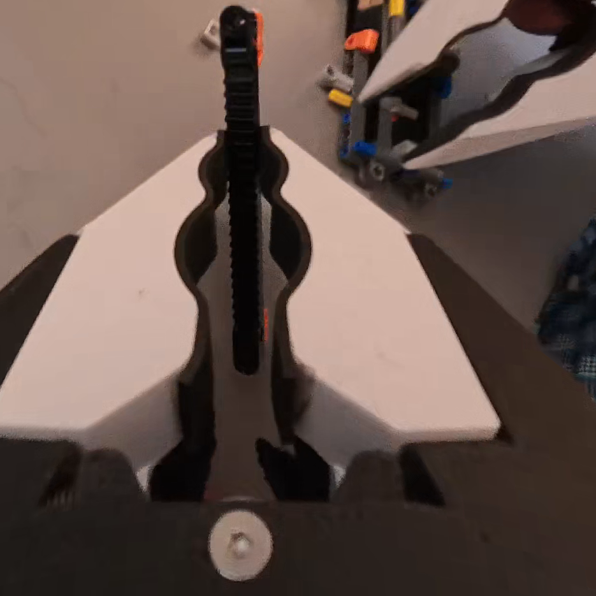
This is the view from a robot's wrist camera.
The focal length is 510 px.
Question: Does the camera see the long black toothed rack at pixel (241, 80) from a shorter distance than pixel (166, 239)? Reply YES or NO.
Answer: NO

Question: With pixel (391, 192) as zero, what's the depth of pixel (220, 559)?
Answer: -18.0 centimetres

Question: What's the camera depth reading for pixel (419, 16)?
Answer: 16.2 centimetres

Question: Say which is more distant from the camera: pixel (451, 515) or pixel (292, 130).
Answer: Pixel (292, 130)

